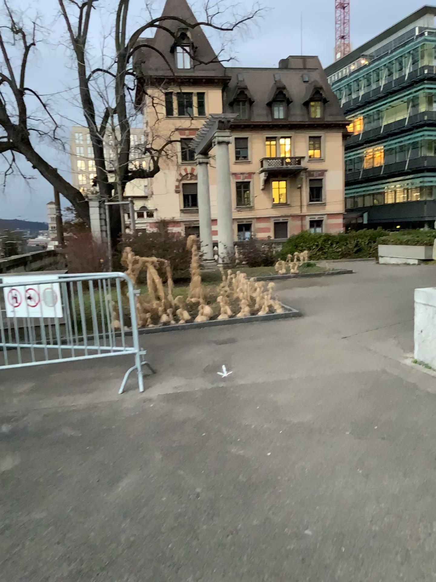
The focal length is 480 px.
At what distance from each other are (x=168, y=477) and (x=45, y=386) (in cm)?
242

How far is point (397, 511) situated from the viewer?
2.41 metres

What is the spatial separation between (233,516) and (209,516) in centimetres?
13

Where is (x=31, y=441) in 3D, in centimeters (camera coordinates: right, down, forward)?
(-139, 117, 363)

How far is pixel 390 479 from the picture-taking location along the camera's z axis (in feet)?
8.87

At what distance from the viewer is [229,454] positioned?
3.15 meters

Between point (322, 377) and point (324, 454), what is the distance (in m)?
1.53

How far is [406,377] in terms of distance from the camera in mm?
4352

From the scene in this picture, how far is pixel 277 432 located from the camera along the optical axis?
342 centimetres

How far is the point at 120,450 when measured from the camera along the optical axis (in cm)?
335

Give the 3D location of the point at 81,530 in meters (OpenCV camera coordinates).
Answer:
(-0.69, 1.25, 2.47)

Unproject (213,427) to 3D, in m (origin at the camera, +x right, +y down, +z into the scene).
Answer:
(-0.03, 1.06, 3.60)

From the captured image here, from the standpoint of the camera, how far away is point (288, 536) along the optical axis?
228cm

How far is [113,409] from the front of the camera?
413cm

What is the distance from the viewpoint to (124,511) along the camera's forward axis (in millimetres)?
2604
